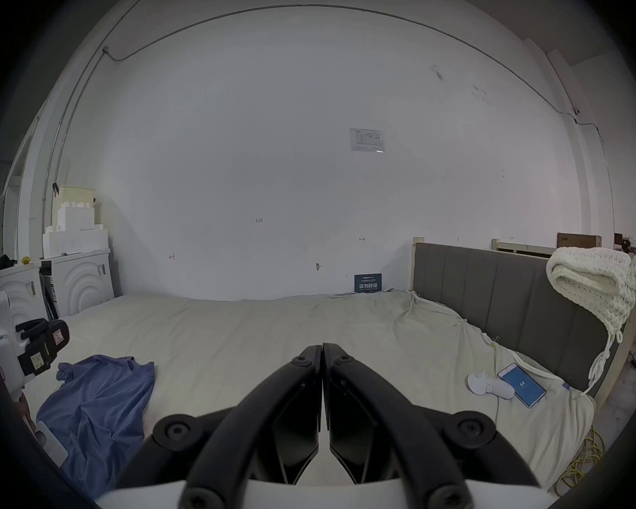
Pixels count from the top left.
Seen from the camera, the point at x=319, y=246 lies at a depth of 120.9 cm.
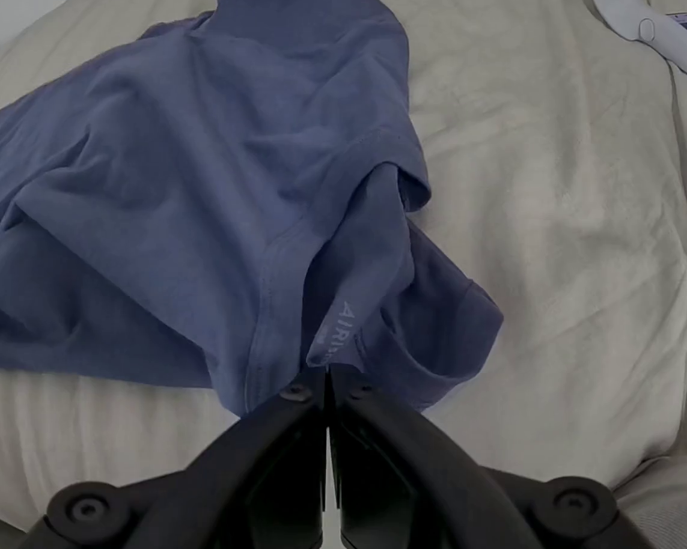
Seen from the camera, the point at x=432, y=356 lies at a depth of 14.3 cm.
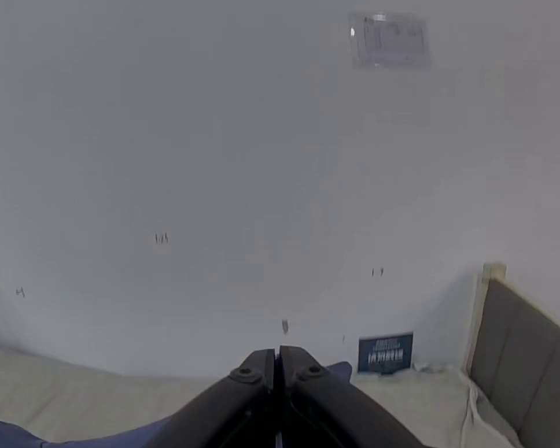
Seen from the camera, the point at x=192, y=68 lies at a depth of 80.3 cm.
